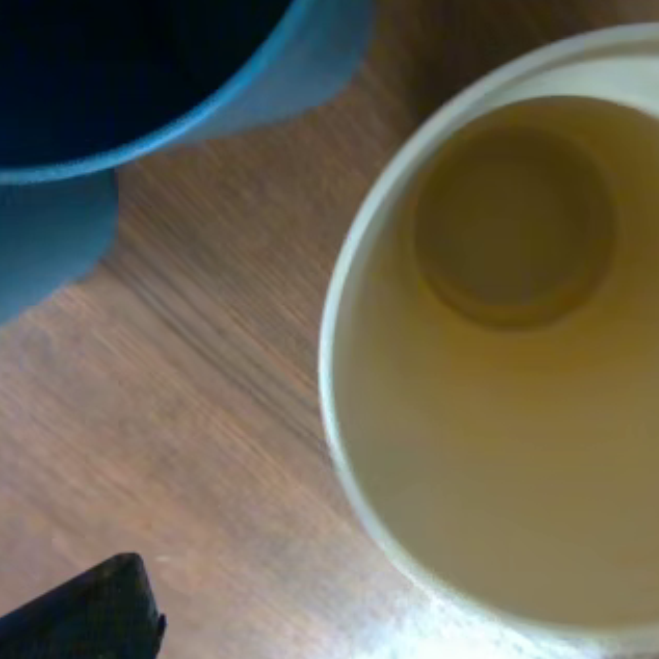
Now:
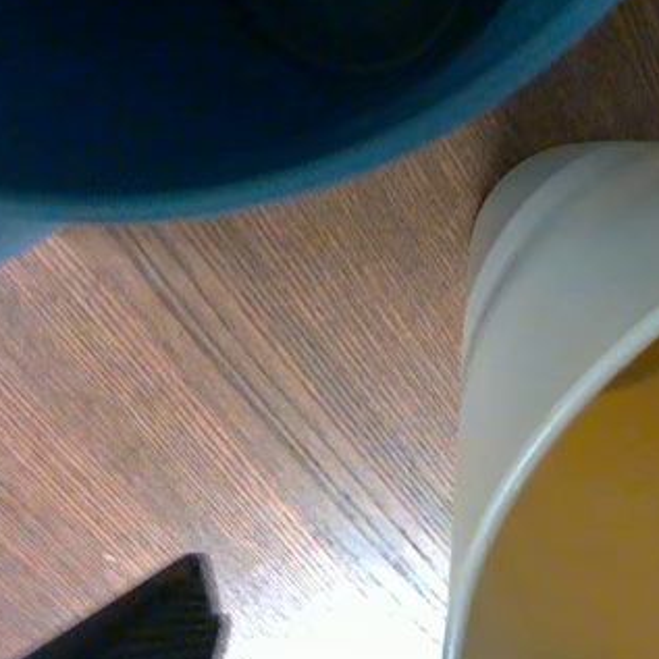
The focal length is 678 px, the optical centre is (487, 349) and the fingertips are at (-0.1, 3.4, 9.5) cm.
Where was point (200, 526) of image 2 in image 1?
[235, 518]
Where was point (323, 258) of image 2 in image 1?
[293, 264]
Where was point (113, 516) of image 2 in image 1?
[158, 521]
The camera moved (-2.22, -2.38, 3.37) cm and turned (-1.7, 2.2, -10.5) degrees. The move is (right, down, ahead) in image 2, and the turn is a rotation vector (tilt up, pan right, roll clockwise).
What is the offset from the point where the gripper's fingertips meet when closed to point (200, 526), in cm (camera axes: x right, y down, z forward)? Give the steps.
In image 1: (235, 518)
Lens distortion: small
Without the rotation = (235, 518) rotated by (1.7, -2.2, 10.5) degrees = (181, 448)
Disparity in y = 448 - 526 = -78 px
Pixels from centre = 448 - 349 = 99 px
Depth = (focal length × move down - pixels from centre × move ahead) / disparity = (678 × (-2.38) - 99 × 3.37) / (-78) = (-1613.64 - 333.63) / (-78) = -1947.27 / (-78) = 25.0 cm
Right of the camera = (x - centre x) × depth / focal length = (200 - 487) × 25.0 / 678 = -10.6 cm
Down from the camera = (y - centre y) × depth / focal length = (526 - 349) × 25.0 / 678 = 6.5 cm
From the fingertips = (right, down, depth) - fingertips = (-10.6, 6.5, 25.0) - (-0.1, 3.4, 9.5) = (-10.5, 3.1, 15.5) cm
Between the fingers? no
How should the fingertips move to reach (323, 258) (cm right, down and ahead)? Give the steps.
In image 1: (293, 264)
Lens distortion: small
Without the rotation = (293, 264) rotated by (1.7, -2.2, 10.5) degrees = (285, 206)
Disparity in y = 206 - 258 = -52 px
Pixels from centre = 206 - 349 = -143 px
Depth = (focal length × move down - pixels from centre × move ahead) / disparity = (678 × (-2.38) - (-143) × 3.37) / (-52) = (-1613.64 - (-481.91)) / (-52) = -1131.73 / (-52) = 21.8 cm
Right of the camera = (x - centre x) × depth / focal length = (323 - 487) × 21.8 / 678 = -5.3 cm
Down from the camera = (y - centre y) × depth / focal length = (258 - 349) × 21.8 / 678 = -2.9 cm
From the fingertips = (right, down, depth) - fingertips = (-5.3, -2.9, 21.8) - (-0.1, 3.4, 9.5) = (-5.2, -6.3, 12.3) cm
Between the fingers? no
